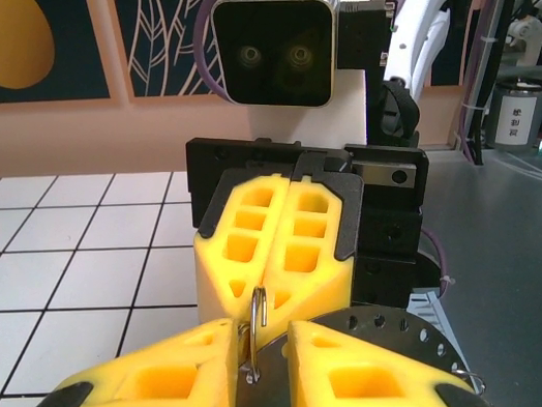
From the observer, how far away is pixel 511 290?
1.540ft

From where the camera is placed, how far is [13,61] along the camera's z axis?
2.111ft

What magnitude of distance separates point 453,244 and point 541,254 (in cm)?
10.2

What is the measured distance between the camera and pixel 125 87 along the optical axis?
67.4 cm

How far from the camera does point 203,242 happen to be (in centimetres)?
12.8

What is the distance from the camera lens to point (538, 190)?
0.625 m

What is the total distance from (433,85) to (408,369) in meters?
0.702

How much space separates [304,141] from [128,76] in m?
0.575

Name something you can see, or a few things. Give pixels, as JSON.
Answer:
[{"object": "keyring", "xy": [470, 375]}]

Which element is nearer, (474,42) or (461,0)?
(461,0)

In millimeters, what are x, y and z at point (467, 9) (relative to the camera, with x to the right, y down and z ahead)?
(203, -200, 421)

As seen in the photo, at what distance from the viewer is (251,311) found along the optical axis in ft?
0.350

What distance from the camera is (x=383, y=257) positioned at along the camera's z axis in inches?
6.92

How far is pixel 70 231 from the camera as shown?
0.565m

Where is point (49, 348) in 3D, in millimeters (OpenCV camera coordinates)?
(-228, 149, 414)

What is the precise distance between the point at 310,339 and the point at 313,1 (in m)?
0.101

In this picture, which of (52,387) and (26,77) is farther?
(26,77)

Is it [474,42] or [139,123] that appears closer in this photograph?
[474,42]
